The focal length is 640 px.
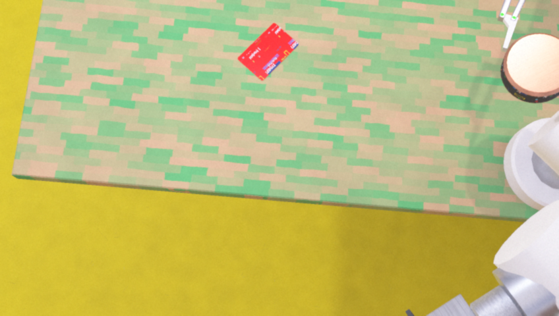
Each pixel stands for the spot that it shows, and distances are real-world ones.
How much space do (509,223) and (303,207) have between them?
56.4 centimetres

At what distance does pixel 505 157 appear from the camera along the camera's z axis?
981 millimetres

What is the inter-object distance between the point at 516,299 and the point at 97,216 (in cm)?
121.2

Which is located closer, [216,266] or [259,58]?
[259,58]

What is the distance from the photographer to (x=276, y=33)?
101.3 centimetres

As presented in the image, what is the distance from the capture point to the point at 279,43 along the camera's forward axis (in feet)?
3.314

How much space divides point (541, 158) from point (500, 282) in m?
0.261

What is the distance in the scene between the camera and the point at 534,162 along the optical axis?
948mm

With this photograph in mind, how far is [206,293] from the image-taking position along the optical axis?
1647 millimetres

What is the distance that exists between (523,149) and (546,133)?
0.356 ft

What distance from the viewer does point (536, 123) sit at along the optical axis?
0.972 metres

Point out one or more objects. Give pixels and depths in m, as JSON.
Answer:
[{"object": "card", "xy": [267, 51], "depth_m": 1.005}, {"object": "can", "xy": [532, 68], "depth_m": 0.801}]

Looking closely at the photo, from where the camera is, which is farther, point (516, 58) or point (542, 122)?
point (542, 122)

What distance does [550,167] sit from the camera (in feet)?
2.917

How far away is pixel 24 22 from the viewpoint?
1.786m

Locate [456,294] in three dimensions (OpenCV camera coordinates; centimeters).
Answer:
(46.5, 35.9, 169.2)

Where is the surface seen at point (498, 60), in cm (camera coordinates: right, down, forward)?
(35.1, -15.6, 103.1)

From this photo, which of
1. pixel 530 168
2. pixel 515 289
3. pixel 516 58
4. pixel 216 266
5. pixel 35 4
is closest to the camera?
pixel 515 289
